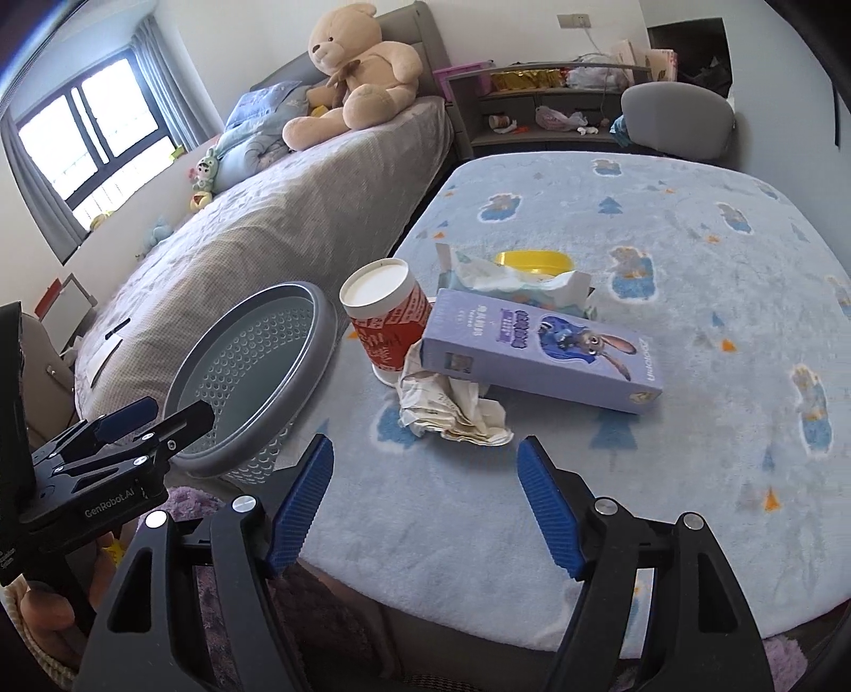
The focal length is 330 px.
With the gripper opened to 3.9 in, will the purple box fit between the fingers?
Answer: yep
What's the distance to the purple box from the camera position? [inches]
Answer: approx. 7.0 in
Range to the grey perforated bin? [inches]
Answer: approx. 18.0 in
